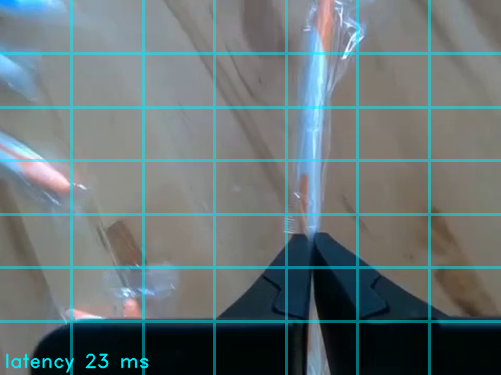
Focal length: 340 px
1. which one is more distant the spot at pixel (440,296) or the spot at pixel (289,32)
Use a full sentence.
Between the spot at pixel (440,296) and the spot at pixel (289,32), the object deeper in the scene is the spot at pixel (289,32).
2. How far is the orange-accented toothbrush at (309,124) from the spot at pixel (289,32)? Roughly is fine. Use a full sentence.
The Euclidean distance from the orange-accented toothbrush at (309,124) to the spot at pixel (289,32) measures 4 cm.
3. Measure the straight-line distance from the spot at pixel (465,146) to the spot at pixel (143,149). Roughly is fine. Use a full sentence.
The direct distance between the spot at pixel (465,146) and the spot at pixel (143,149) works out to 13 cm.
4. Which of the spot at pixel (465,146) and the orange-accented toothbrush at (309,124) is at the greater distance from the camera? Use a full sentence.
Comparing the orange-accented toothbrush at (309,124) and the spot at pixel (465,146), the more distant object is the orange-accented toothbrush at (309,124).
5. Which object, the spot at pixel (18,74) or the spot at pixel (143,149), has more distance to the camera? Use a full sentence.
Given the spot at pixel (18,74) and the spot at pixel (143,149), the farther one from the lens is the spot at pixel (18,74).
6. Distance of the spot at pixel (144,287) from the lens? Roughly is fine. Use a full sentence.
The spot at pixel (144,287) appears at a camera distance of 16 cm.
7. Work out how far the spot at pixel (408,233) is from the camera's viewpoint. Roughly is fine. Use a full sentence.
The spot at pixel (408,233) lies at roughly 12 cm from the camera.
